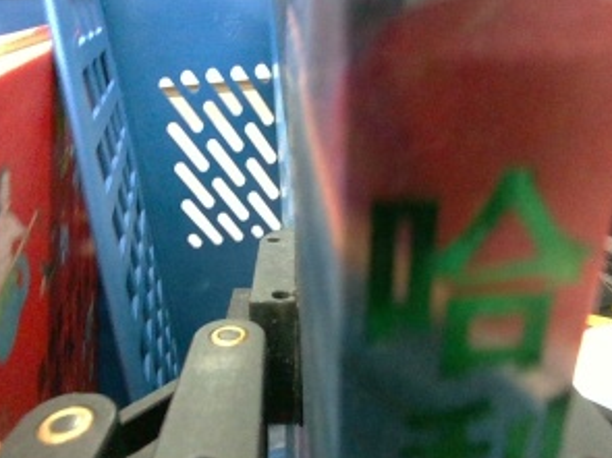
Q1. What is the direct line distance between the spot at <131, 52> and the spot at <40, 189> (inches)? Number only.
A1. 4.3

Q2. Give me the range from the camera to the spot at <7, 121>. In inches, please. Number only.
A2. 3.1

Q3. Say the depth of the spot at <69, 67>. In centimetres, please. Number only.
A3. 9.6

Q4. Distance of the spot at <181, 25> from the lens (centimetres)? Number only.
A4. 18.6

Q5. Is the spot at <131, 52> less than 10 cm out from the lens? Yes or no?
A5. No

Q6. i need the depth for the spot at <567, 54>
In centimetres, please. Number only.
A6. 3.5

